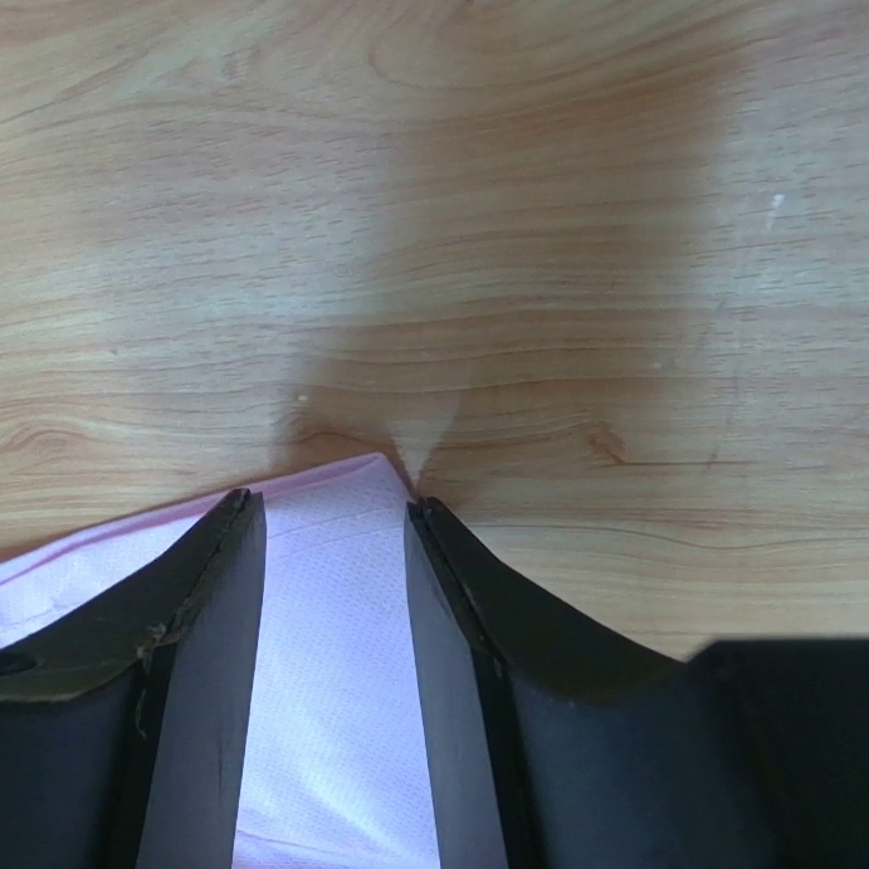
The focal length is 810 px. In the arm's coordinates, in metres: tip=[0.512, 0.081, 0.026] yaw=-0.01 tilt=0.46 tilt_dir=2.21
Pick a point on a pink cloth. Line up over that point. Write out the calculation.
Pink cloth: at (335, 810)
Spot straight below the gripper: (338, 491)
Gap right in the image: about 0.000 m
Gap up in the image: about -0.095 m
Image right, in the arm's axes = (cos(yaw), sin(yaw)) = (cos(-0.01), sin(-0.01)) = (1.000, -0.010)
Image up, in the arm's axes = (-sin(yaw), cos(yaw)) = (0.010, 1.000)
Move = gap right * image right + gap up * image up = 0.000 * (1.000, -0.010) + (-0.095) * (0.010, 1.000) = (-0.001, -0.095) m
Target = tip + move = (0.512, 0.081) + (-0.001, -0.095) = (0.511, -0.014) m
Length of the move = sqrt((-0.001)^2 + (-0.095)^2) = 0.095 m
Lined up already (within 0.02 m)? 0.095 >= 0.02, so no
